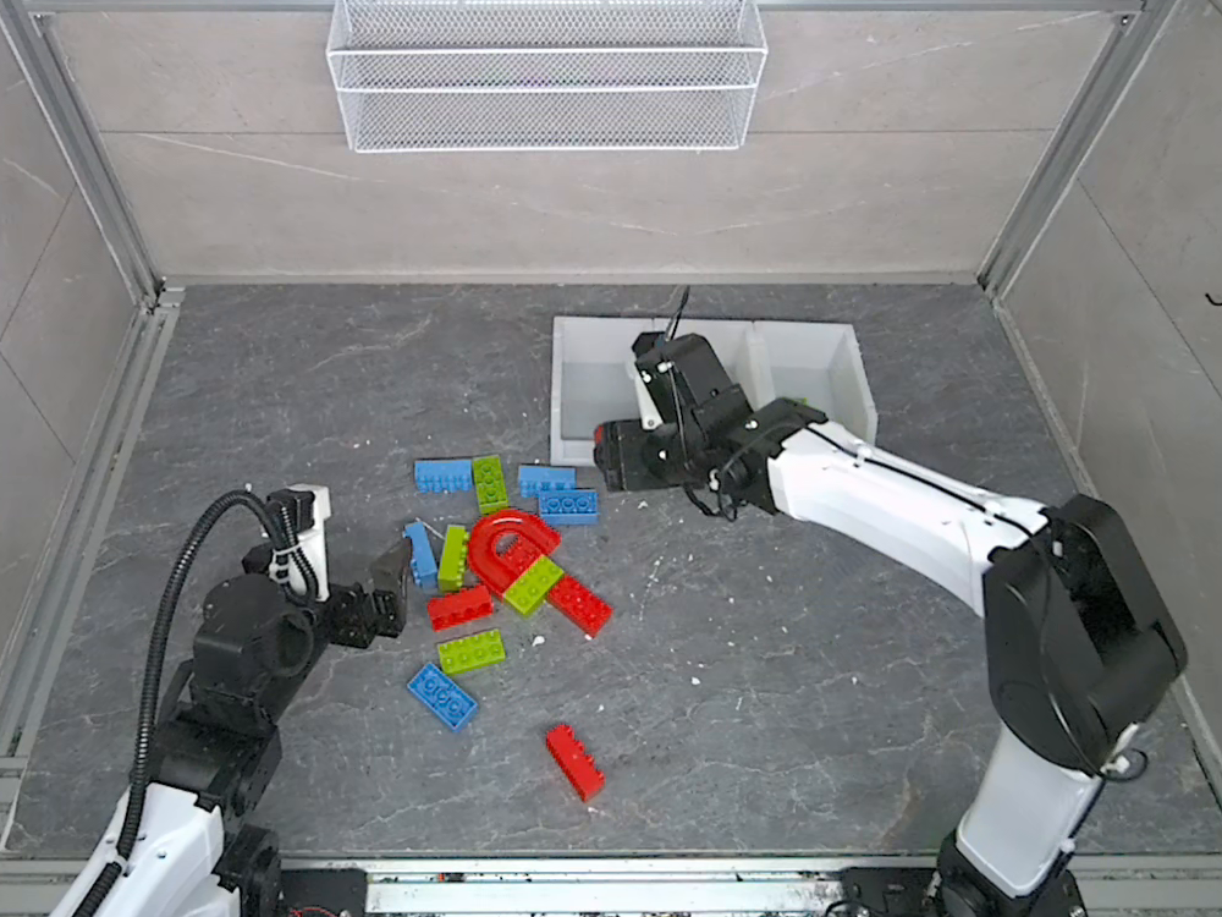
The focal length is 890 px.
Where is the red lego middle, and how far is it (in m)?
(588, 610), 0.915 m
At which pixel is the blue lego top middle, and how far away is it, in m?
(532, 479), 0.996 m
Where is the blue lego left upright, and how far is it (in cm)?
(425, 566), 93.2 cm
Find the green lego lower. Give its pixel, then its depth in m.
(491, 643), 0.899 m
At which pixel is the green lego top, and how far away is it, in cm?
(489, 472), 101.7 cm
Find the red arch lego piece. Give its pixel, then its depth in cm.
(502, 547), 97.3 cm
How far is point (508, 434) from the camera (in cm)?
107.5
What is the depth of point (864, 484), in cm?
58.5
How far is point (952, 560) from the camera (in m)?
0.53
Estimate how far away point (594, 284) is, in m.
1.23
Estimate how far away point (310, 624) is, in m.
0.71
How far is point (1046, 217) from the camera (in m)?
1.16
